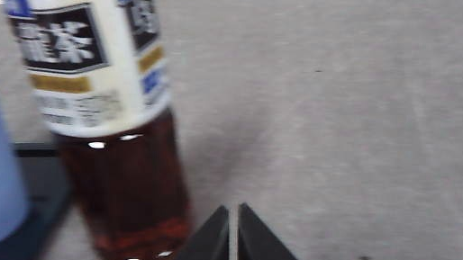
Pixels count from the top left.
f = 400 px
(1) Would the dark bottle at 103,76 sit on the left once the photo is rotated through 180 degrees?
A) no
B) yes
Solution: A) no
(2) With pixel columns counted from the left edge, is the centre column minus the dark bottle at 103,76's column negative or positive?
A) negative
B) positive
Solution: B) positive
